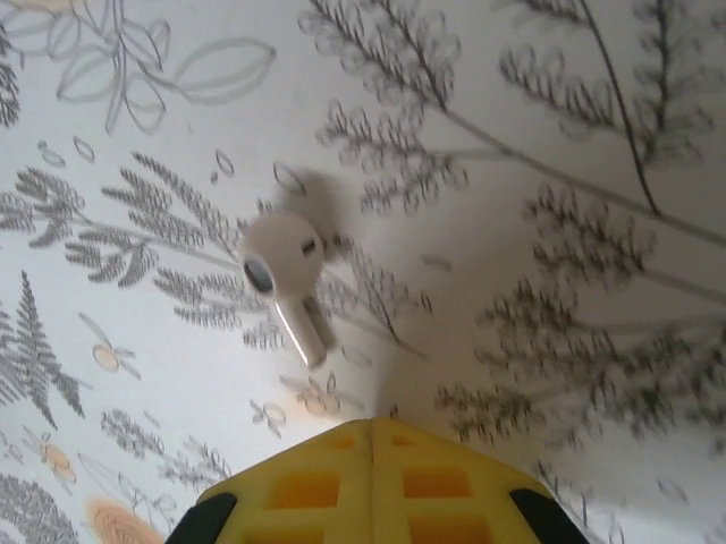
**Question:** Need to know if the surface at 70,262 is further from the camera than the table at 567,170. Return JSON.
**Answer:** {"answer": true}

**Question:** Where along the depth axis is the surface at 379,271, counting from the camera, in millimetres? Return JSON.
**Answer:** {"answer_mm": 79}

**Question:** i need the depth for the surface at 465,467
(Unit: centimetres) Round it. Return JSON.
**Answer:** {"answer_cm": 7}

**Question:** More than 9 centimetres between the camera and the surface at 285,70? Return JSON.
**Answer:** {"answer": false}

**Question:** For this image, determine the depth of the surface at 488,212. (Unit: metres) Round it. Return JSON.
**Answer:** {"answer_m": 0.07}

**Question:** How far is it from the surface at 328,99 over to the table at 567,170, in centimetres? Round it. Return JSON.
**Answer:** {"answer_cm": 4}

